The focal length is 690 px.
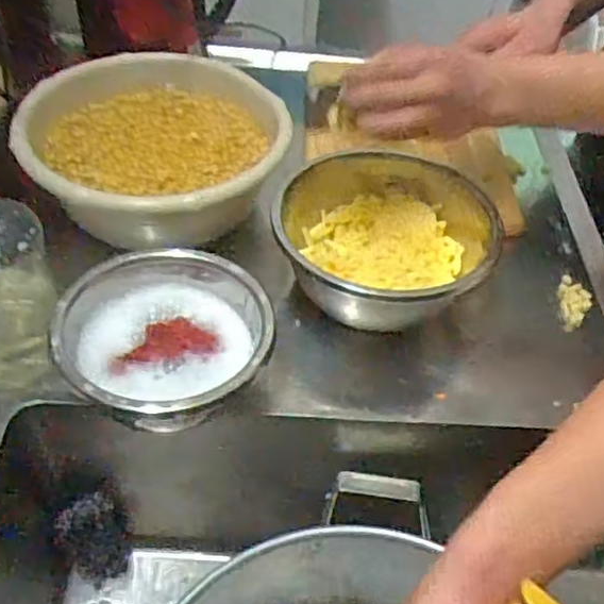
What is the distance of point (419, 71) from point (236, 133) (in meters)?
0.234

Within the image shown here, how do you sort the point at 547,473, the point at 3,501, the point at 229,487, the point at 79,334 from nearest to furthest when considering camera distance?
1. the point at 547,473
2. the point at 79,334
3. the point at 3,501
4. the point at 229,487

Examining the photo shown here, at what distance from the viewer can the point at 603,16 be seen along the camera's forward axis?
853 millimetres

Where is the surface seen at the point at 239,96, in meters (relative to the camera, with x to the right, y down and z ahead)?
(-0.071, -0.235, 0.789)

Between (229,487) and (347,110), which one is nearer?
(347,110)

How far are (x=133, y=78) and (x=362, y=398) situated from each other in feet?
1.456

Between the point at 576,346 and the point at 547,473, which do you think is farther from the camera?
the point at 576,346

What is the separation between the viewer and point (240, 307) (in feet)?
1.997

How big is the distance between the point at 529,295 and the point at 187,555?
0.469 metres

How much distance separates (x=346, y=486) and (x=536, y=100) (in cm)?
38.7

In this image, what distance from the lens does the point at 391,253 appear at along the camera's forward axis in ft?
2.235

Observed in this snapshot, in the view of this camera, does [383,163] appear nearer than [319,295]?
No

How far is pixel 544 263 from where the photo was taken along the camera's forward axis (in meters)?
0.766

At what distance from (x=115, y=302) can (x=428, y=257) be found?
310 mm

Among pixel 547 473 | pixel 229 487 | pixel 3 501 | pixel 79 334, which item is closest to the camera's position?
pixel 547 473

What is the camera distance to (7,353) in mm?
584

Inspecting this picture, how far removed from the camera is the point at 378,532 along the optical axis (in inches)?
24.18

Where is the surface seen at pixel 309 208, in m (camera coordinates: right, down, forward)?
(0.008, -0.097, 0.723)

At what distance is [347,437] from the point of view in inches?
24.43

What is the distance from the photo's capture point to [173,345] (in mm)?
594

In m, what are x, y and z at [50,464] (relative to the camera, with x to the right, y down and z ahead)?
(-0.239, 0.154, 0.658)

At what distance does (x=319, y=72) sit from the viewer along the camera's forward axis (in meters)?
1.006

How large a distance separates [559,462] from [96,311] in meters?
0.399
